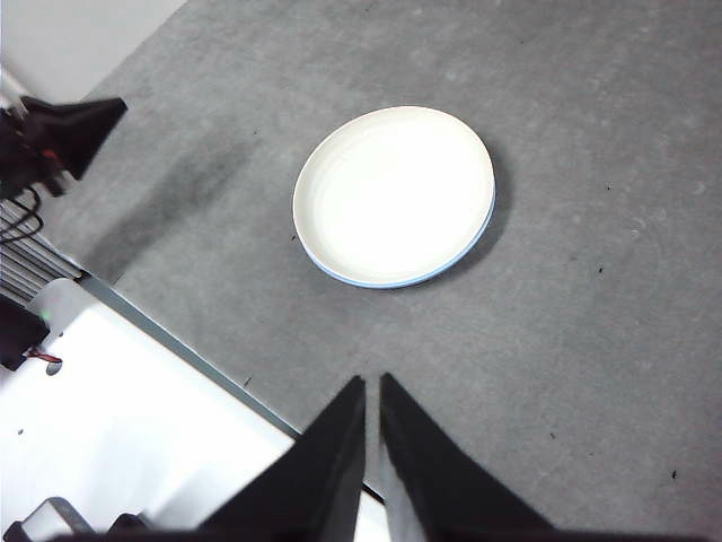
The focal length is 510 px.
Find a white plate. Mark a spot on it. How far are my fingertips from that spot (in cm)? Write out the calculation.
Where the fingertips would meet: pixel (374, 391), depth ≈ 12.3 cm
White plate: pixel (395, 192), depth ≈ 52.4 cm
Ahead = object depth - fingertip depth = 52.4 - 12.3 = 40.1 cm
Right of the fingertips ≈ 2.5 cm
Down from the fingertips ≈ -10.9 cm
Straight-line distance = √(ahead² + right² + down²) = √(40.1² + 2.5² + (-10.9)²) = 41.6 cm
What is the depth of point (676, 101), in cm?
50.2
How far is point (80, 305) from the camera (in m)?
0.564
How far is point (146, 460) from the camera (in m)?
0.456
